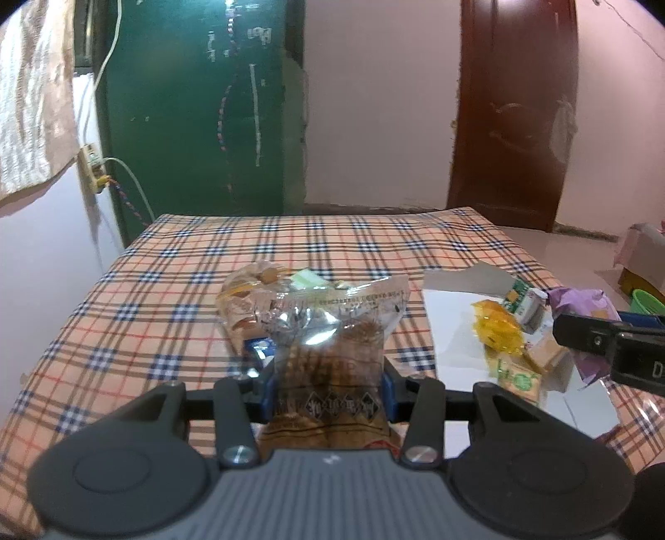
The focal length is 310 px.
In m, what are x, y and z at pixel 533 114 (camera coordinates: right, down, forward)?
(1.250, -1.085, 1.375)

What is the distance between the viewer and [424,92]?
1.36 m

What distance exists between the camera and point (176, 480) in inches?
1.86

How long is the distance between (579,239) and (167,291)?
2585 millimetres

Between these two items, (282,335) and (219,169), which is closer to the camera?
(282,335)

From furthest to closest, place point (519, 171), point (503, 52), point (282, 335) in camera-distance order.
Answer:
point (519, 171) → point (503, 52) → point (282, 335)

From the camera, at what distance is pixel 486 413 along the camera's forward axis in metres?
0.07

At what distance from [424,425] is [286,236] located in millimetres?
572

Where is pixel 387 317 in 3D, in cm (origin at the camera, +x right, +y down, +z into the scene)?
(2.4, 1.2, 13.3)

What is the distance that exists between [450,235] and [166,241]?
0.61 m

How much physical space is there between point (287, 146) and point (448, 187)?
45.98 inches

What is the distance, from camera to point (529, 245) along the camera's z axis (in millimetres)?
1631

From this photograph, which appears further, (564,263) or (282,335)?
(564,263)

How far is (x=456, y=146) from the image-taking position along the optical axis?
5.015 feet

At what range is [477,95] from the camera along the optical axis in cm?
134.7

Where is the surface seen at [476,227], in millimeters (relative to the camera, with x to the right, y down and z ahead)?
(356, -154, 690)

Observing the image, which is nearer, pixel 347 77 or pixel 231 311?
pixel 231 311

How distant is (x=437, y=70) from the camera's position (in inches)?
50.40

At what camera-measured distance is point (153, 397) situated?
0.256 ft

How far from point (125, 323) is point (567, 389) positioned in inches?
22.98

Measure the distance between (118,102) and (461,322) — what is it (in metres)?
1.07

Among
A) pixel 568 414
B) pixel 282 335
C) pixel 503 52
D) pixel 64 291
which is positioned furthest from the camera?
pixel 503 52

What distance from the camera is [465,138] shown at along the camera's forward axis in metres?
1.50
